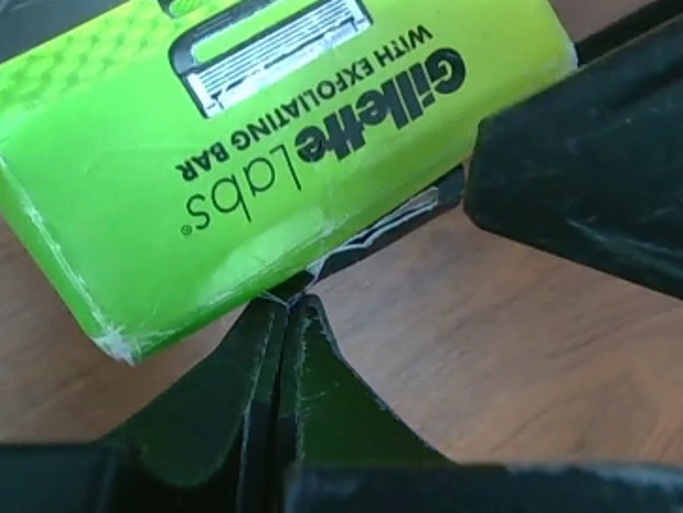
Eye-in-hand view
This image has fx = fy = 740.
In this image, the depth of pixel (36, 181) is roughly 10.9 cm.
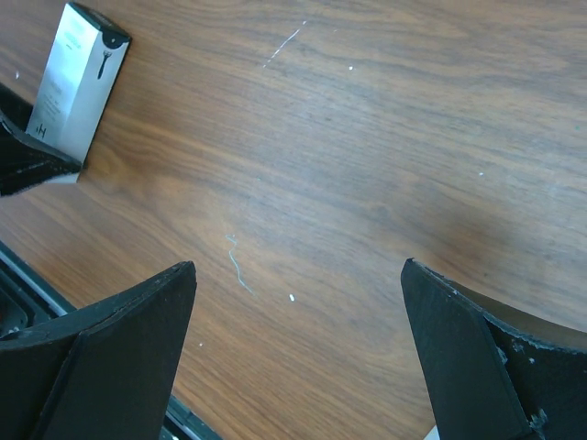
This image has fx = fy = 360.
In this image, the depth of pixel (566, 266) is roughly 20.3 cm.
